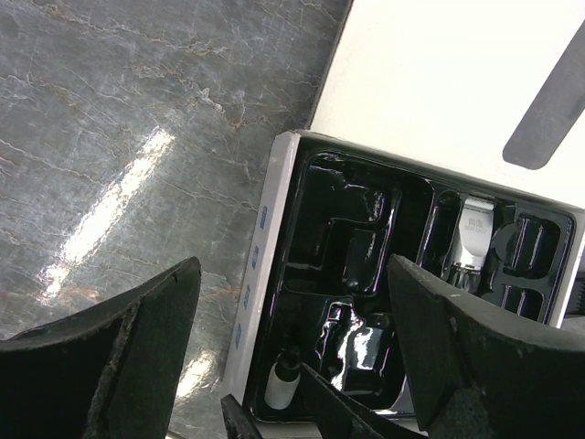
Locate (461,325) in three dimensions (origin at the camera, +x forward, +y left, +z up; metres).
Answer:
(0.083, -0.038, -0.024)

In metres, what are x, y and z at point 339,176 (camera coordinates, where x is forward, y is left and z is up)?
(0.279, -0.032, 0.035)

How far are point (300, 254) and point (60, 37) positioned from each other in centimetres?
21.6

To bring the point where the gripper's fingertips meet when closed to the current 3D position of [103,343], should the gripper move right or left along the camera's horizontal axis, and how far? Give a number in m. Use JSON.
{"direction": "left", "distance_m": 0.040}

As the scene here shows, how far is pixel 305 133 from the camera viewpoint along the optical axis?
0.729 ft

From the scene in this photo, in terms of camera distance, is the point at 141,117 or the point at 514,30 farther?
the point at 141,117

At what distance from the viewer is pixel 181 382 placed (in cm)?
28.4

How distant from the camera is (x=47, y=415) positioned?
2.44 inches

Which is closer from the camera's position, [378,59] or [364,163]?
[378,59]

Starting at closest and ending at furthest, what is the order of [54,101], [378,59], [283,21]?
1. [378,59]
2. [54,101]
3. [283,21]

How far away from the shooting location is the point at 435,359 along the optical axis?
0.321 ft

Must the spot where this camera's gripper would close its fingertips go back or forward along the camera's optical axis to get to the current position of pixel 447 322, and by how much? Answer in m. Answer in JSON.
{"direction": "back", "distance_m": 0.059}

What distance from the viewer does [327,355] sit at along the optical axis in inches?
10.30

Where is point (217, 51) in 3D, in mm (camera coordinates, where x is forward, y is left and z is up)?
(254, 58, 121)

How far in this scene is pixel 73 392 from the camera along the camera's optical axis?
0.065m

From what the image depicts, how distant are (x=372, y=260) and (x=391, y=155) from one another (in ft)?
0.292

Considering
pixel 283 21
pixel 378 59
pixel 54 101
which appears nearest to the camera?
pixel 378 59

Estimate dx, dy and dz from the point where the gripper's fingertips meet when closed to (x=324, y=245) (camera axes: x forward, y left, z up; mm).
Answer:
(131, -22, -1)

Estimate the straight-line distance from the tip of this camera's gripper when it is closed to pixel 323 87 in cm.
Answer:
11.4

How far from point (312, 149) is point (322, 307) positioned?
110 millimetres

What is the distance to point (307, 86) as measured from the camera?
0.905 ft

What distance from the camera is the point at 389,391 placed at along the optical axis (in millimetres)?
287

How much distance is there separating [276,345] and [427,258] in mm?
135

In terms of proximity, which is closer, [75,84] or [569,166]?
[75,84]

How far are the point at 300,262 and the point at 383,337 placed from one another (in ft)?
0.288

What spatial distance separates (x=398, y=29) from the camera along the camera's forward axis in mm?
196

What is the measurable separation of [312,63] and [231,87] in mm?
65
